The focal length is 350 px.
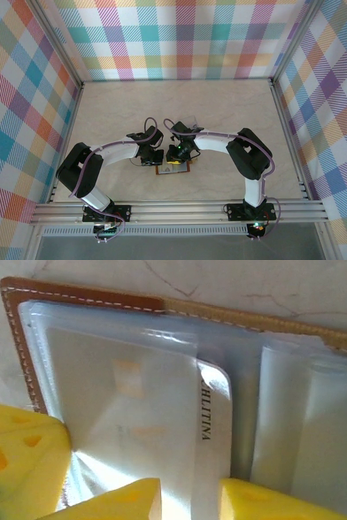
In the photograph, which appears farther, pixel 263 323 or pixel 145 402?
pixel 145 402

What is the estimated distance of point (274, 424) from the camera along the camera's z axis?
0.077 meters

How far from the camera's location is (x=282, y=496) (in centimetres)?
7.7

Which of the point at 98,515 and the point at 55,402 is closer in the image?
the point at 98,515

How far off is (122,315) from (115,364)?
1.4 cm

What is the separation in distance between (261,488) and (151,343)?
4.3cm

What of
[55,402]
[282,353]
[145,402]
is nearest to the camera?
[282,353]

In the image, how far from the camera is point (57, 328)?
99 mm

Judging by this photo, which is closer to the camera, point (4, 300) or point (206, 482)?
point (206, 482)

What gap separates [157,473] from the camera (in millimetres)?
104

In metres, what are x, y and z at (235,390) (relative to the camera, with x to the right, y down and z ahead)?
(0.014, 0.000, 0.078)

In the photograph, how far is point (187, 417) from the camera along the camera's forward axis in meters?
0.088

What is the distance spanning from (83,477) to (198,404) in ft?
0.208

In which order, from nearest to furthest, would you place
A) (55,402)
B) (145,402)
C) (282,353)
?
(282,353), (145,402), (55,402)

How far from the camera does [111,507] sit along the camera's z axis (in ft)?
0.249

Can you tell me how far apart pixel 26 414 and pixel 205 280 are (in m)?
0.075

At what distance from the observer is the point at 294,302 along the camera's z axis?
0.215 ft

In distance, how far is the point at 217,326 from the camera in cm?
7.6

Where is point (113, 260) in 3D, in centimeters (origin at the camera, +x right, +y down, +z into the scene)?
(-1.5, -3.2, 8.5)

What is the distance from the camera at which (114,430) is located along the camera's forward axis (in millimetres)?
106

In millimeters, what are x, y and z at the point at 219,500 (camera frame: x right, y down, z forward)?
(12, 30, 95)

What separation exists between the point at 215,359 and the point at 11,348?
91mm
